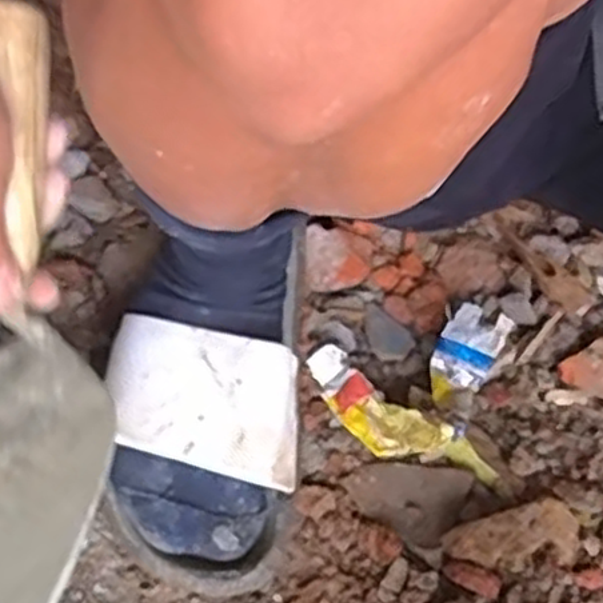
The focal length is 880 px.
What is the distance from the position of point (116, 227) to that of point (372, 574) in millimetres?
286

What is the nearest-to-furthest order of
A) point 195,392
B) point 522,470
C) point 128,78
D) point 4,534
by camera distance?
1. point 128,78
2. point 4,534
3. point 195,392
4. point 522,470

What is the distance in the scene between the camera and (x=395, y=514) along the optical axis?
49.2 centimetres

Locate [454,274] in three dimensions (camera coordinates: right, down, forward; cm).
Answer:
(10.3, -1.8, 60.2)

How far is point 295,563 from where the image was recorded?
48.4 centimetres

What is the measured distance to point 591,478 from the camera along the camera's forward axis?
0.52 meters

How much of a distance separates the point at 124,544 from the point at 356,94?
352 millimetres

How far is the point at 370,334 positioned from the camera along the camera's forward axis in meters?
0.58

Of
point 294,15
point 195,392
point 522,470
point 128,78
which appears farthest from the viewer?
point 522,470

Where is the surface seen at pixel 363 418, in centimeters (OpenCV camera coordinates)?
(3.6, 6.8, 51.8)

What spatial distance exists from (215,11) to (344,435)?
37.8 cm

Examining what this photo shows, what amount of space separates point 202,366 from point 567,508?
0.22 m

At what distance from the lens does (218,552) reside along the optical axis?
1.460 ft

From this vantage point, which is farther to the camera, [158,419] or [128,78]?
[158,419]

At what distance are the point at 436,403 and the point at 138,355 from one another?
0.18 metres

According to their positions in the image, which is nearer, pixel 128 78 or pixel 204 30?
pixel 204 30

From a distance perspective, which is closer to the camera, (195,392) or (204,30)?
(204,30)

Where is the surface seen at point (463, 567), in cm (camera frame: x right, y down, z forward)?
(8.5, 14.0, 46.9)

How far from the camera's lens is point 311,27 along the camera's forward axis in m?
0.17

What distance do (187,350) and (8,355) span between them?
9.2cm

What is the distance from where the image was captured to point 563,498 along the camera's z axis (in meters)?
0.50

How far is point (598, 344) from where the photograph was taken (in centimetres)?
56.6

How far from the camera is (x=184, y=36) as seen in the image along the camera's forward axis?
179mm
